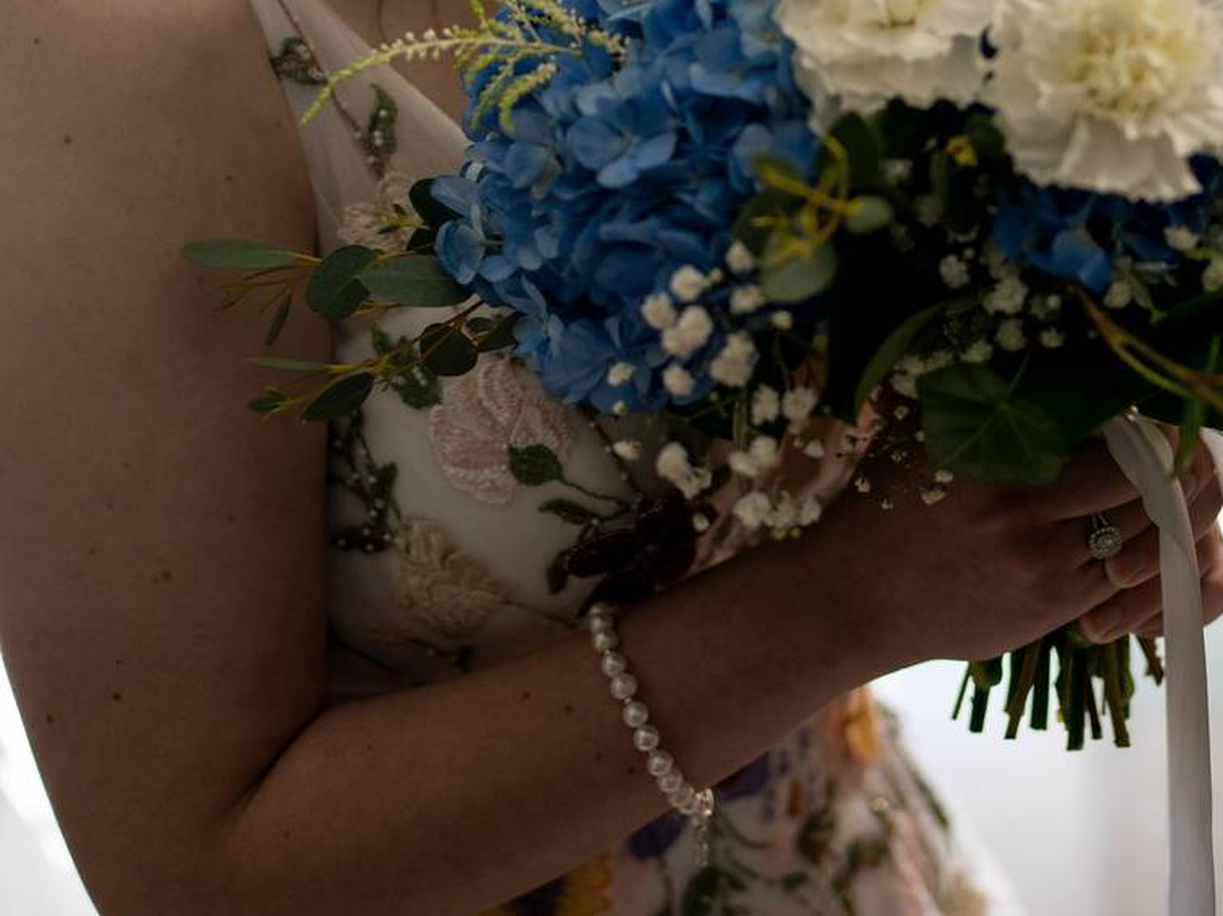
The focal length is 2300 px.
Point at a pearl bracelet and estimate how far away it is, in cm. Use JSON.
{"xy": [647, 731], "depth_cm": 63.9}
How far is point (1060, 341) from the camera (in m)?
0.540
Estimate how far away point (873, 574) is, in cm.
63.6
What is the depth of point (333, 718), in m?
0.646
